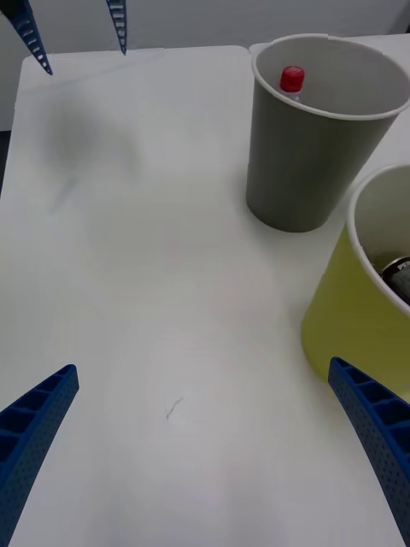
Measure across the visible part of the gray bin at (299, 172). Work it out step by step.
Actual size ≈ 26.6 cm
Edges: (325, 221), (332, 36)
Apparent size = √((332 − 325)² + (221 − 36)²) = 185 px
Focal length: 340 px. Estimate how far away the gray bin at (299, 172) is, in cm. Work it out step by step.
Depth = focal length × actual size / apparent size = 340 × 26.6 / 185 = 48.9 cm
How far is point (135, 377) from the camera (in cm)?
41.6
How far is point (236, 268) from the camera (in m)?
0.523
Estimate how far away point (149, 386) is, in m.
0.411
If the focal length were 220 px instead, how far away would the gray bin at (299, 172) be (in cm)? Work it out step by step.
Depth = focal length × actual size / apparent size = 220 × 26.6 / 185 = 31.6 cm
